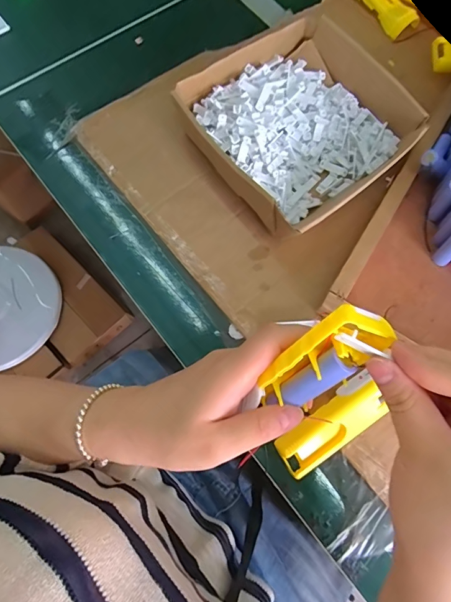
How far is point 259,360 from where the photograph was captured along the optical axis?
238mm

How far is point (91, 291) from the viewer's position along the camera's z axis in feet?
3.682

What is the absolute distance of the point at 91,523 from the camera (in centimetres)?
23.5

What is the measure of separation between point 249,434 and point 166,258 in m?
0.273

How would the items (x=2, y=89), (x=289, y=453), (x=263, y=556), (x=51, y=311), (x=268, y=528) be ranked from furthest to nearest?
(x=51, y=311)
(x=2, y=89)
(x=268, y=528)
(x=263, y=556)
(x=289, y=453)

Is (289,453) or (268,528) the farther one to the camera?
(268,528)

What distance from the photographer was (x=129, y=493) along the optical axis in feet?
0.991

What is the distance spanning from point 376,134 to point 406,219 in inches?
4.39

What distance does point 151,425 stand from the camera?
0.249 metres

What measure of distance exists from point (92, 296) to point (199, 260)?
75.3 cm

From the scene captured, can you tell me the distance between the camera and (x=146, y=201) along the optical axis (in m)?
0.472

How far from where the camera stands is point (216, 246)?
0.456 meters

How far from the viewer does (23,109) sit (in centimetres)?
50.9

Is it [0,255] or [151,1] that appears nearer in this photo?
[151,1]

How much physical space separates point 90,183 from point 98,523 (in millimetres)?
382

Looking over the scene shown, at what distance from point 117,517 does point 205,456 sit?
8.0 centimetres

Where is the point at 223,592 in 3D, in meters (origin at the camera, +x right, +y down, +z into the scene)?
(-0.002, 0.265, 0.352)

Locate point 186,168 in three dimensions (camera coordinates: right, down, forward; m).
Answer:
(-0.050, -0.166, 0.485)

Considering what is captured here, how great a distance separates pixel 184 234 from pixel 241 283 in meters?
0.094

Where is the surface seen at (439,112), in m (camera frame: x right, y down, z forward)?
(0.276, -0.242, 0.498)

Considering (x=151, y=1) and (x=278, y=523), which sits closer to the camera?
(x=278, y=523)

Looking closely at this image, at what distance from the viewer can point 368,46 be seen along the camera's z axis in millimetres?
560

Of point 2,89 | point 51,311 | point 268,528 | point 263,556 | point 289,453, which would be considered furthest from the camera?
point 51,311
